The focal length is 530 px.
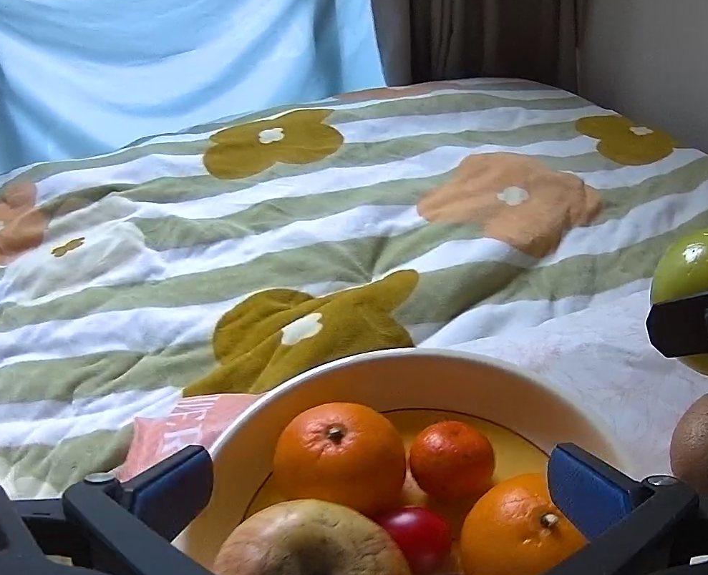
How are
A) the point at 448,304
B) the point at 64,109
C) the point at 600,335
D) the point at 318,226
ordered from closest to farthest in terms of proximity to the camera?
the point at 600,335 < the point at 448,304 < the point at 318,226 < the point at 64,109

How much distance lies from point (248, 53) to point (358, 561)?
4.577 feet

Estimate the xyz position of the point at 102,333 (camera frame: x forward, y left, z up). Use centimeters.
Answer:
(63.7, 32.6, -5.5)

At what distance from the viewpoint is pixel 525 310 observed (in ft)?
1.978

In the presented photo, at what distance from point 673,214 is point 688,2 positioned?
600 millimetres

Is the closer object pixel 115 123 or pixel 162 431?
pixel 162 431

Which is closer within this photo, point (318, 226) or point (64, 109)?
point (318, 226)

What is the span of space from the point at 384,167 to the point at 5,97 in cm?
107.0

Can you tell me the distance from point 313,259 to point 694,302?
597 millimetres

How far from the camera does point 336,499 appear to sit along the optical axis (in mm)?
197

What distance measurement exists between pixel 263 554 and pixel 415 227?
0.637 m

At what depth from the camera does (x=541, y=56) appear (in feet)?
4.427

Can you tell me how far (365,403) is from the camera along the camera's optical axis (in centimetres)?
26.2

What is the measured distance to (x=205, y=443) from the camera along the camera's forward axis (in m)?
0.261

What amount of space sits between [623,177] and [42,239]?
3.351 ft

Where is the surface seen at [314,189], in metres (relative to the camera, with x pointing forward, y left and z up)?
(0.845, 0.063, 0.157)

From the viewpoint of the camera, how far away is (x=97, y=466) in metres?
0.472

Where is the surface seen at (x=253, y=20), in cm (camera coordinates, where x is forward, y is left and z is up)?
(127.2, 27.1, 71.1)

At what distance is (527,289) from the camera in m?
0.641

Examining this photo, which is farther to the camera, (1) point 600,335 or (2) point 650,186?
(2) point 650,186

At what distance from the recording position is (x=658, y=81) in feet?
3.484

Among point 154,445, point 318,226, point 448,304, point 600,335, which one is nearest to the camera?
point 154,445

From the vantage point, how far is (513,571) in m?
0.158
